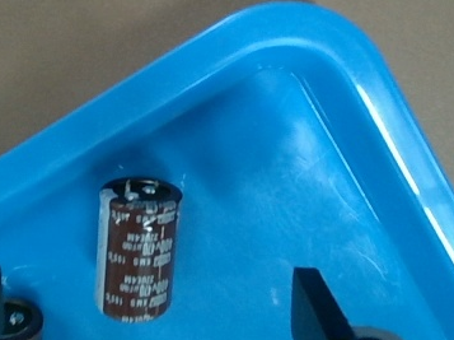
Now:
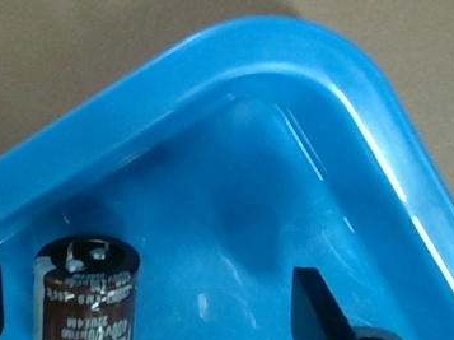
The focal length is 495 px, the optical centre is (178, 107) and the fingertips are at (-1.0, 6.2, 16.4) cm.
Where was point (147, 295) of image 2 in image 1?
[186, 227]
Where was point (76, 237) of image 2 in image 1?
[131, 178]
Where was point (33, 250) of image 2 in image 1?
[97, 186]
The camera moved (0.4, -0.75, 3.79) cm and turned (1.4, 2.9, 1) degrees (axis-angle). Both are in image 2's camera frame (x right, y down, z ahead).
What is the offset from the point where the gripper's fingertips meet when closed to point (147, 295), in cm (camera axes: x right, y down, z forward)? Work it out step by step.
In image 1: (186, 227)
Lens distortion: small
Without the rotation = (186, 227) rotated by (-1.4, -2.9, -1) degrees = (163, 240)
Parallax in y = 240 - 295 = -55 px
Pixels from centre = 240 - 107 = 133 px
Depth = (focal length * move down - pixels from centre * move ahead) / parallax = (495 * (-0.75) - 133 * 3.79) / (-55) = (-371.25 - 504.07) / (-55) = -875.32 / (-55) = 15.9 cm
Right of the camera = (x - centre x) * depth / focal length = (147 - 178) * 15.9 / 495 = -1.0 cm
Down from the camera = (y - centre y) * depth / focal length = (295 - 107) * 15.9 / 495 = 6.0 cm
From the fingertips = (right, down, depth) - fingertips = (-1.0, 6.0, 15.9) - (-1.0, 6.2, 16.4) = (0.0, -0.2, -0.5) cm
Is that point where the fingertips would close? yes
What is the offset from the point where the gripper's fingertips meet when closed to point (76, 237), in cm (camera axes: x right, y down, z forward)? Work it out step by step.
In image 1: (131, 178)
Lens distortion: small
Without the rotation = (131, 178) rotated by (-1.4, -2.9, -1) degrees = (107, 192)
Parallax in y = 192 - 237 = -45 px
Pixels from centre = 192 - 107 = 85 px
Depth = (focal length * move down - pixels from centre * move ahead) / parallax = (495 * (-0.75) - 85 * 3.79) / (-45) = (-371.25 - 322.15) / (-45) = -693.4 / (-45) = 15.4 cm
Right of the camera = (x - centre x) * depth / focal length = (76 - 178) * 15.4 / 495 = -3.2 cm
Down from the camera = (y - centre y) * depth / focal length = (237 - 107) * 15.4 / 495 = 4.0 cm
From the fingertips = (right, down, depth) - fingertips = (-3.2, 4.0, 15.4) - (-1.0, 6.2, 16.4) = (-2.2, -2.2, -1.0) cm
Is that point where the fingertips would close? no
